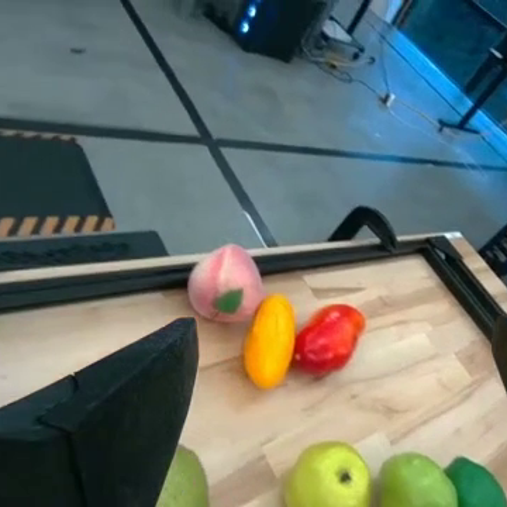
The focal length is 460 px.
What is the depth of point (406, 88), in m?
5.039
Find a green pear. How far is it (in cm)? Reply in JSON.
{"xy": [330, 479], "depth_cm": 37.3}
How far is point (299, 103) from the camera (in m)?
3.327
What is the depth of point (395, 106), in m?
4.423
